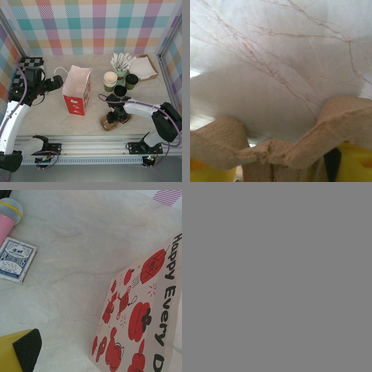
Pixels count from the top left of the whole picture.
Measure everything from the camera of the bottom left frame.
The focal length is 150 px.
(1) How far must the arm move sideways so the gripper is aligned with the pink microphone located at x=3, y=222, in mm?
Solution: left: 234
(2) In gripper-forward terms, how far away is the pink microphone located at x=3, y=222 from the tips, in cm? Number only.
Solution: 27
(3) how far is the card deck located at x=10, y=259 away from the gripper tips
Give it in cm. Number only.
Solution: 33
